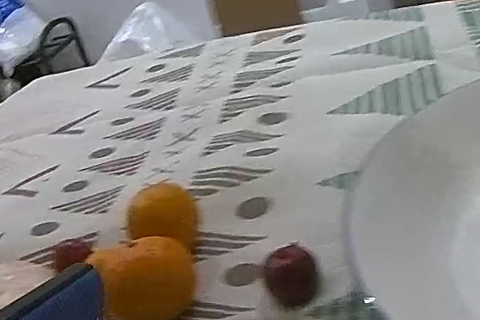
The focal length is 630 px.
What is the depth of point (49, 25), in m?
1.860
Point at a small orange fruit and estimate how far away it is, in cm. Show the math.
Pixel: (164, 208)
Edges: (127, 207), (198, 218)
Span in the image = √((198 - 127)² + (218 - 207)²) = 72 px
Physical span ≈ 3.5 cm
Distance = focal length × physical span / span in the image = 630 × 3.5 / 72 = 30.6 cm
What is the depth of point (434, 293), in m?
0.224
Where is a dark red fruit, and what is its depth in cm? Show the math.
Pixel: (291, 268)
Edges: (281, 247), (302, 305)
Span in the image = √((302 - 281)² + (305 - 247)²) = 62 px
Physical span ≈ 2.6 cm
Distance = focal length × physical span / span in the image = 630 × 2.6 / 62 = 26.4 cm
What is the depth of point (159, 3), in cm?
187.8
